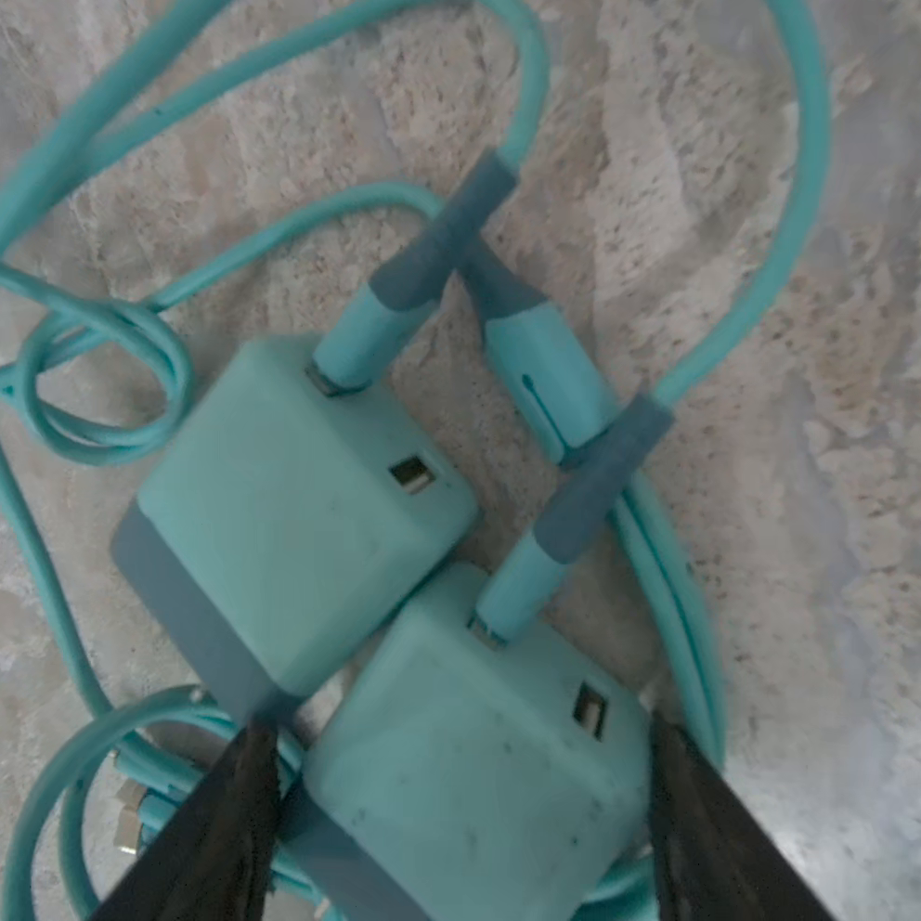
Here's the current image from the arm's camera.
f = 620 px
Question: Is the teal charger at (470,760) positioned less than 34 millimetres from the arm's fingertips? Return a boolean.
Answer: True

